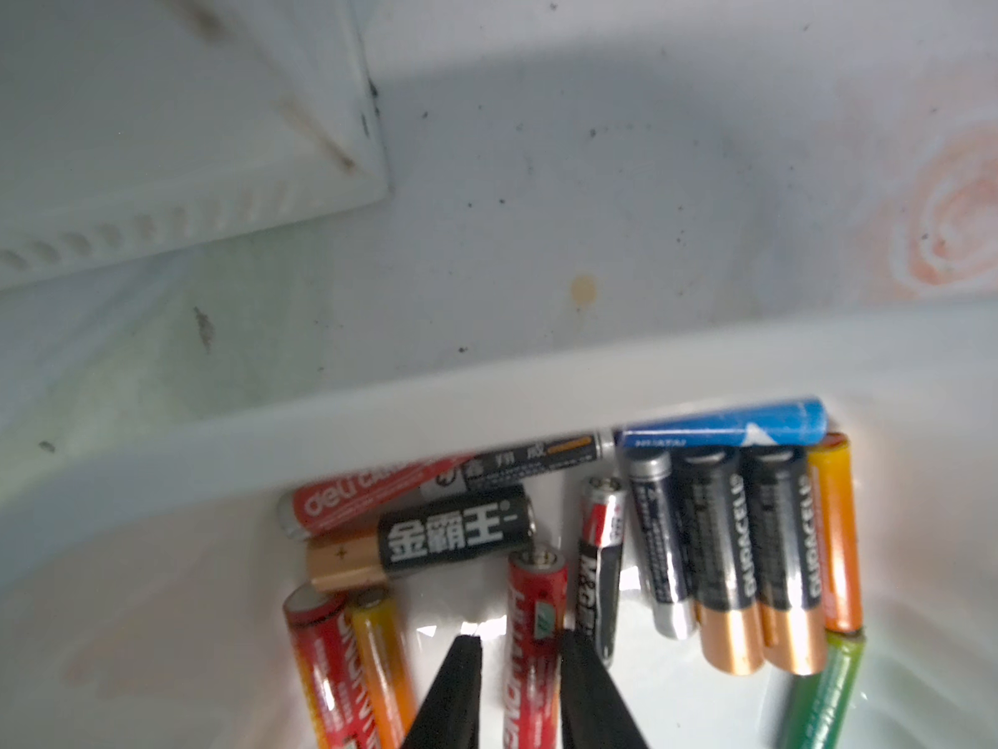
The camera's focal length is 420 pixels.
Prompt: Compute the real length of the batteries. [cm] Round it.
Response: ~5 cm

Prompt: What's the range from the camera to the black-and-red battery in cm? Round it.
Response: ~9 cm

